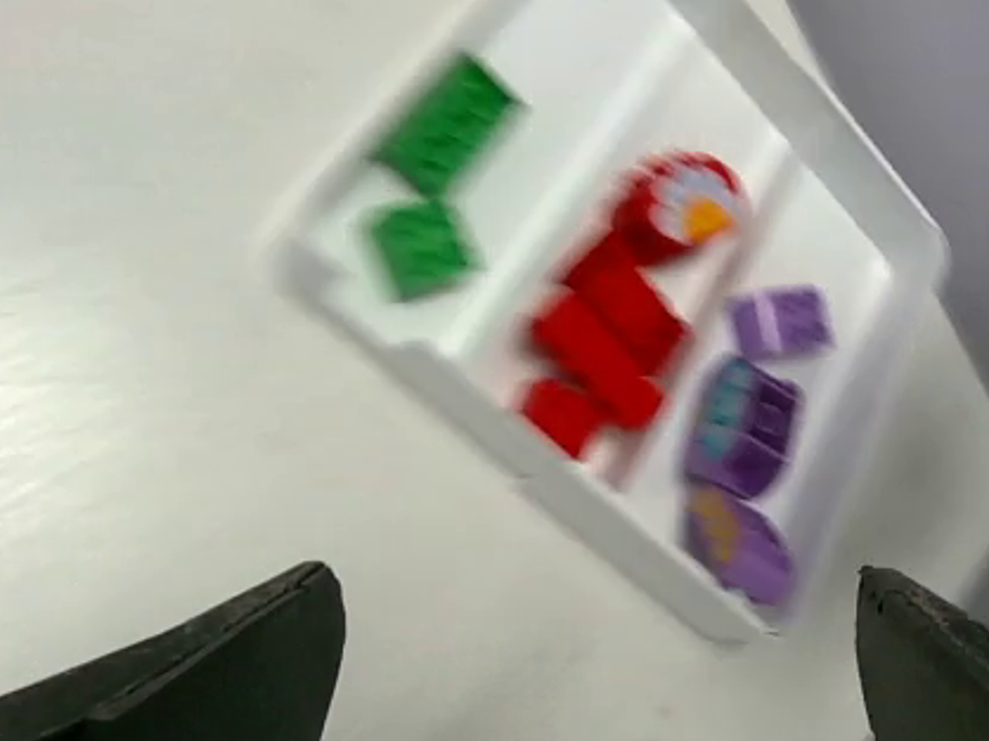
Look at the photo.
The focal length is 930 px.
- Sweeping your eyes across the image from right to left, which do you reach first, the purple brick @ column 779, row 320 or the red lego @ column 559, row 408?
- The purple brick
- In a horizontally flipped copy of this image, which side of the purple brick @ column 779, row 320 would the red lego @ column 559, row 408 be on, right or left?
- Right
